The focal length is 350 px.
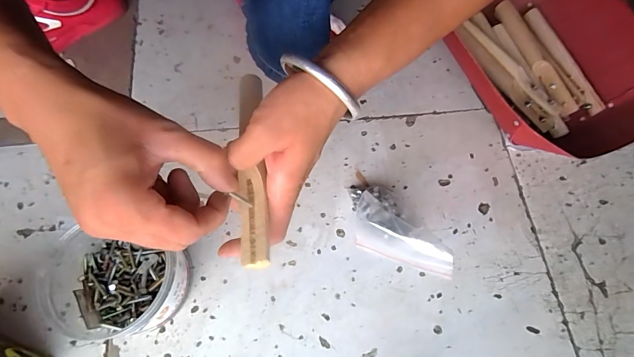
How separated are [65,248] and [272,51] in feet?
1.073

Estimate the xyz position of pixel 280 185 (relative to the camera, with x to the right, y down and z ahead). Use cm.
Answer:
(-2.4, 0.5, 23.3)

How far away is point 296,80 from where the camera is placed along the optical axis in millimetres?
219

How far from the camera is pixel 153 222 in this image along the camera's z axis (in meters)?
0.189

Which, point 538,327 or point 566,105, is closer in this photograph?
point 538,327

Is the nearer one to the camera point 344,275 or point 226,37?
point 344,275

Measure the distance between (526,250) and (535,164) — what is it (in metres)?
0.120

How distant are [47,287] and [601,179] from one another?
2.268ft

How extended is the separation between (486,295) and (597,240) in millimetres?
168

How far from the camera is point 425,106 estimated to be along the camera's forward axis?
1.657 feet

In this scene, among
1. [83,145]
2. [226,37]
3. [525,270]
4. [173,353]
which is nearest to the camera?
[83,145]

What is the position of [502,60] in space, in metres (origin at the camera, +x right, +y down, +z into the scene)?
(0.241, -0.154, 0.460)

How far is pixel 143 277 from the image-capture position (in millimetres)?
382

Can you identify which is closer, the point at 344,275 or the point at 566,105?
the point at 344,275

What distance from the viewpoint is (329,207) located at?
0.440 meters

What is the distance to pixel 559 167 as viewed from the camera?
47.5 centimetres

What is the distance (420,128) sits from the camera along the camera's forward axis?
1.598ft

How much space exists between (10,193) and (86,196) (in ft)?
1.158

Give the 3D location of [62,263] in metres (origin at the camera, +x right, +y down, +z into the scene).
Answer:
(-0.289, 0.096, 0.402)

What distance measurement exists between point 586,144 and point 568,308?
215mm

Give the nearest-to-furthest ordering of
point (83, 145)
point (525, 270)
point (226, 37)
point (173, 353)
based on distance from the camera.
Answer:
point (83, 145) → point (173, 353) → point (525, 270) → point (226, 37)

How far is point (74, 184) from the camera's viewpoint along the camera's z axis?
0.185 meters

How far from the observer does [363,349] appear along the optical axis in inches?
15.07
